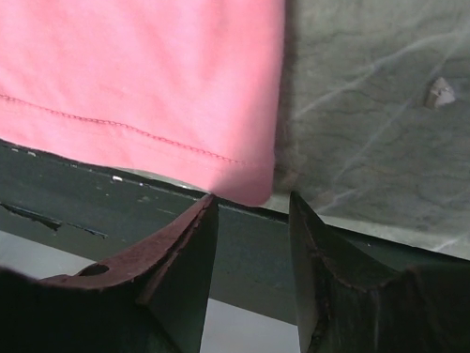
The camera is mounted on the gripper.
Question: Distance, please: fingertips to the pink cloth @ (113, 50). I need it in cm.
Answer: Around 7.6cm to the pink cloth.

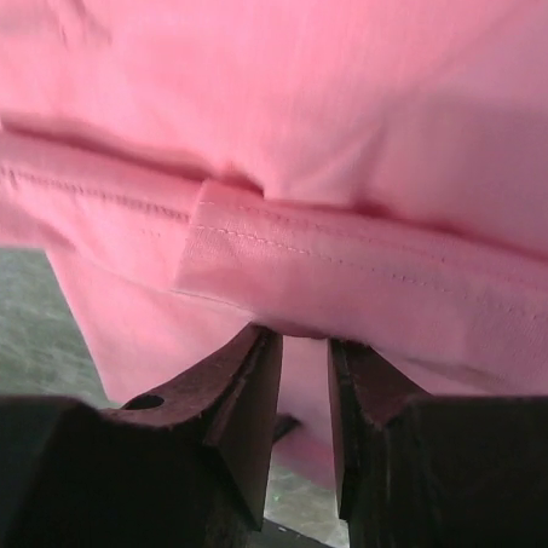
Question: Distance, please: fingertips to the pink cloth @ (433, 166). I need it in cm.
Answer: Around 6.7cm to the pink cloth.

